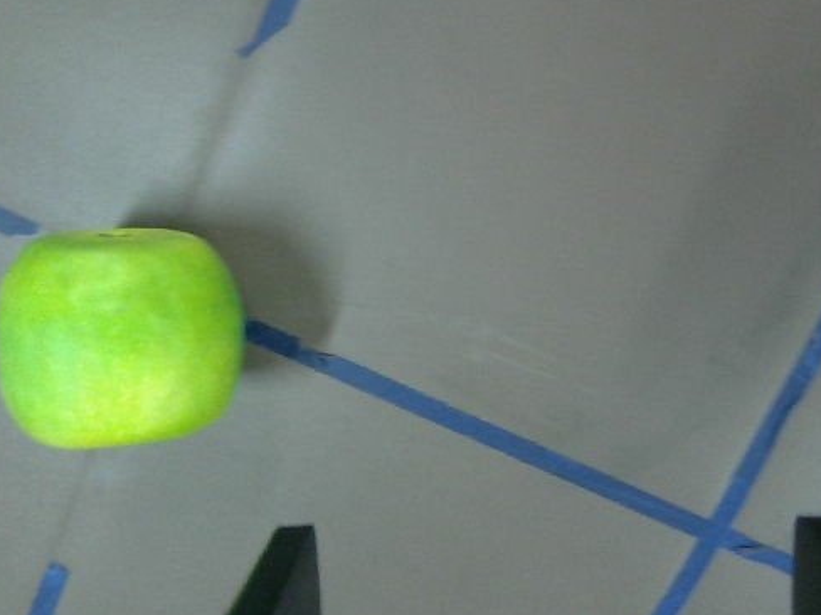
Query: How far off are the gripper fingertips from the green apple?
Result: ~6.4 inches
